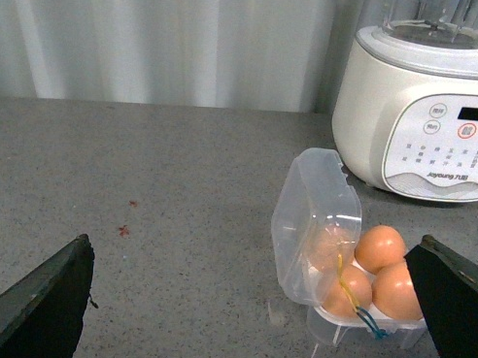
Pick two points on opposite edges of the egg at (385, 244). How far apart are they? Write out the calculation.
True size ≈ 4.4 cm
Endpoints: (357, 259), (401, 236)
Size in pixels = √((401 − 357)² + (259 − 236)²) = 50 px
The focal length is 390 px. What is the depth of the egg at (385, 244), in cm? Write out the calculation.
Distance from the camera = focal length × true size / size in pixels = 390 × 4.4 / 50 = 34.3 cm
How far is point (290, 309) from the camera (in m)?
0.335
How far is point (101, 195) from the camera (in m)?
0.467
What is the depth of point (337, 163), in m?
0.277
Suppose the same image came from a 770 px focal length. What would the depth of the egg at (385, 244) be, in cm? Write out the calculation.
Distance from the camera = focal length × true size / size in pixels = 770 × 4.4 / 50 = 67.8 cm
